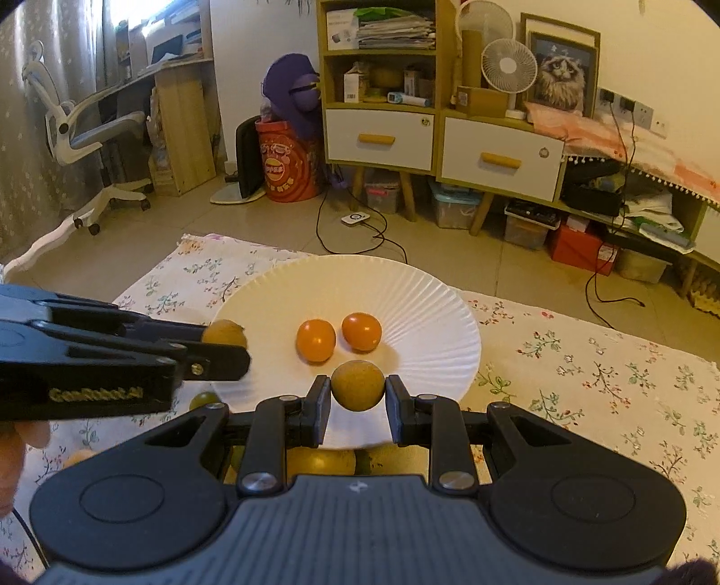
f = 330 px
Query: Could you estimate how far the white ribbed plate located at (413, 297) is from the camera? Roughly is fine. Spell it out.
Result: Thirty centimetres
Query: Could you estimate how far the similar small yellow fruit located at (358, 386) is from the camera? Roughly is fine. Spell it out.
Result: Fourteen centimetres
Query: Could you estimate how far pixel (278, 137) is from the camera? Roughly is fine. Spell it out.
Result: One hundred thirteen centimetres
Query: Could you estimate how far pixel (227, 130) is from the camera? Roughly is fine. Spell it out.
Result: One hundred forty-eight centimetres
